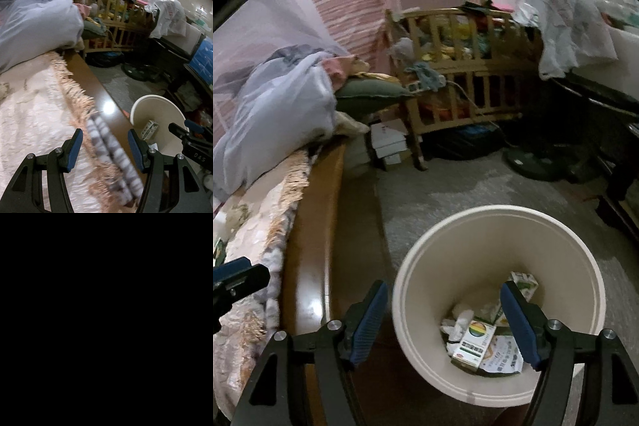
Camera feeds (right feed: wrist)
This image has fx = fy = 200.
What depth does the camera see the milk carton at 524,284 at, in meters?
About 0.301 meters.
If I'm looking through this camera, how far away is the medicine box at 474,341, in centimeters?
Around 29.7 centimeters.
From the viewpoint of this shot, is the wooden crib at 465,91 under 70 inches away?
yes
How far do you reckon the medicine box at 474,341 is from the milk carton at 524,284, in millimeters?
Somewhere around 136 millimeters.
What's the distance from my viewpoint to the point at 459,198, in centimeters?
The depth is 84.4 centimeters.
